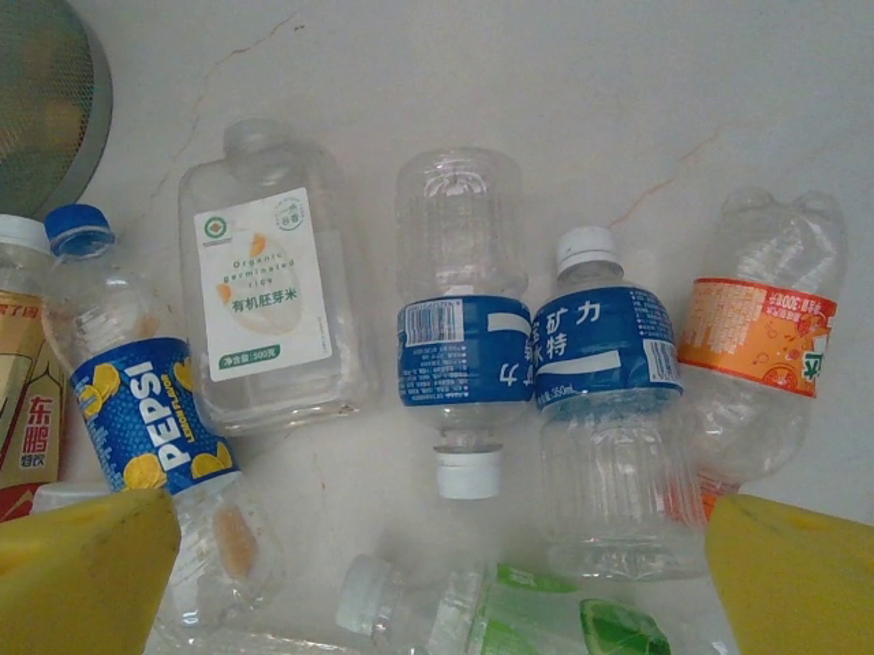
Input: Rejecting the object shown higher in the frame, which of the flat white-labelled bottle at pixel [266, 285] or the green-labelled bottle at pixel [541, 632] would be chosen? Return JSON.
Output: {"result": "the green-labelled bottle"}
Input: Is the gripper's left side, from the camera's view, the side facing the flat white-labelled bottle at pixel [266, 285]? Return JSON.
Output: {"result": "yes"}
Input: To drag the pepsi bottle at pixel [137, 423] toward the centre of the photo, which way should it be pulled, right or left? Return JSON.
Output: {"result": "right"}
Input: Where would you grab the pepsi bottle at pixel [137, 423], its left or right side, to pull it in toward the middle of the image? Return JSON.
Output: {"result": "right"}
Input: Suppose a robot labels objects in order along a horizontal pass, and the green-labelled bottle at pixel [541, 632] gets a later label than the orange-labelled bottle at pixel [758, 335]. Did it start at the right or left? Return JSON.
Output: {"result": "right"}
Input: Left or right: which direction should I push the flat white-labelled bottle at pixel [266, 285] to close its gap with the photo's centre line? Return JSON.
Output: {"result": "right"}
